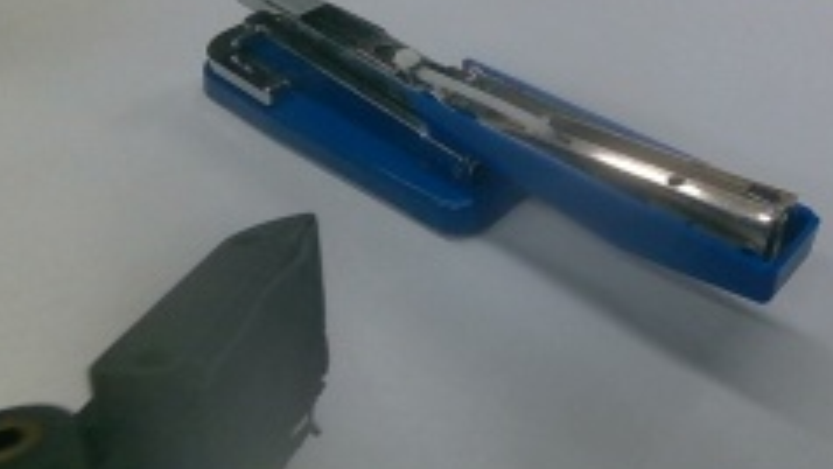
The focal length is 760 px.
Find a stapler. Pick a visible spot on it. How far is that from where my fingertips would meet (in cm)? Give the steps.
Where the fingertips would meet: pixel (591, 252), depth ≈ 11.2 cm
Stapler: pixel (435, 131), depth ≈ 21.8 cm
Ahead = object depth - fingertip depth = 21.8 - 11.2 = 10.6 cm
Right of the fingertips ≈ -3.6 cm
Down from the fingertips ≈ -2.9 cm
Total distance = √(ahead² + right² + down²) = √(10.6² + (-3.6)² + (-2.9)²) = 11.6 cm
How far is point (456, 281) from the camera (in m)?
0.204
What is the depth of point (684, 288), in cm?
20.0
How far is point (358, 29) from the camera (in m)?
0.245
